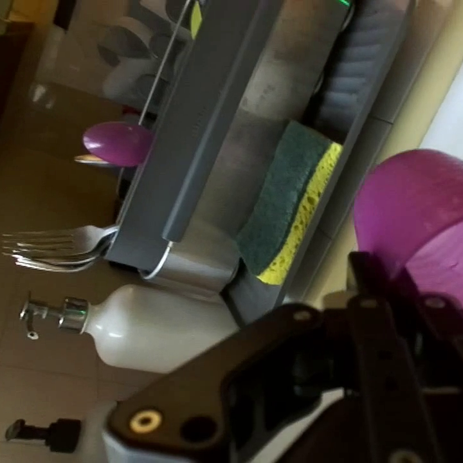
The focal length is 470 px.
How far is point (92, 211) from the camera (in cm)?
100.2
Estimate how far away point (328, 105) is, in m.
0.389
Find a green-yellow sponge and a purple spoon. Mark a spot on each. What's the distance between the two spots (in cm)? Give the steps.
Green-yellow sponge: pixel (289, 199), depth ≈ 35.0 cm
Purple spoon: pixel (118, 143), depth ≈ 35.1 cm
Difference in the image plane ≈ 13.3 cm
Depth difference = 35.1 - 35.0 = 0.1 cm
Distance = √(difference in the image plane² + depth difference²) = √(13.3² + 0.1²) = 13.3 cm
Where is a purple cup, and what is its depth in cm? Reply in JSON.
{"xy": [436, 187], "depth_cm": 15.6}
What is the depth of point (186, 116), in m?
0.365
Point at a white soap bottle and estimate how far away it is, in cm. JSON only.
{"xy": [160, 328], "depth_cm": 44.2}
